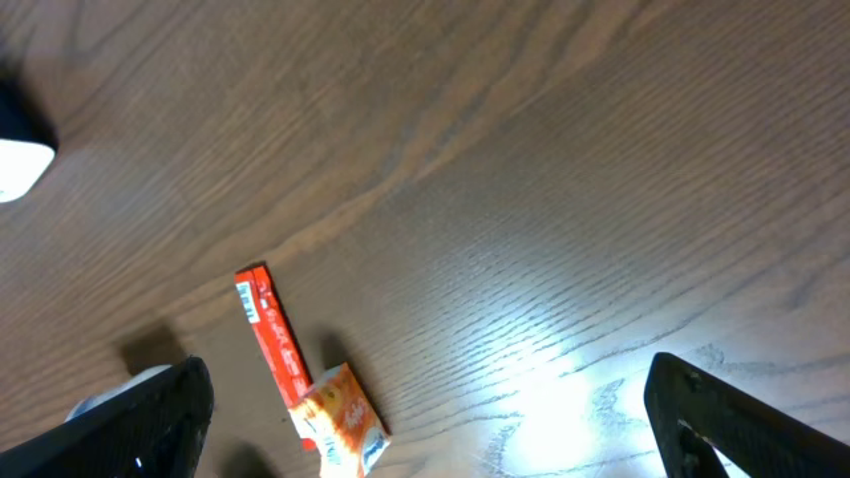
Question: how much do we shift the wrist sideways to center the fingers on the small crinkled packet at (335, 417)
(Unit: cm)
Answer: Approximately 6.0 centimetres left.

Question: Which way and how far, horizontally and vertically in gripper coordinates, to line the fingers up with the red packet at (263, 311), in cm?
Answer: Move 12.5 centimetres left and 12.2 centimetres down.

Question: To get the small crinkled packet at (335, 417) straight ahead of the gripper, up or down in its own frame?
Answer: Move down.

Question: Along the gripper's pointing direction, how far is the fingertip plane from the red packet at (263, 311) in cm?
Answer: Estimated 21.0 centimetres.

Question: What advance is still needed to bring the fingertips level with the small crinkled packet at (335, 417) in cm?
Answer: 14.6 centimetres along the approach axis.

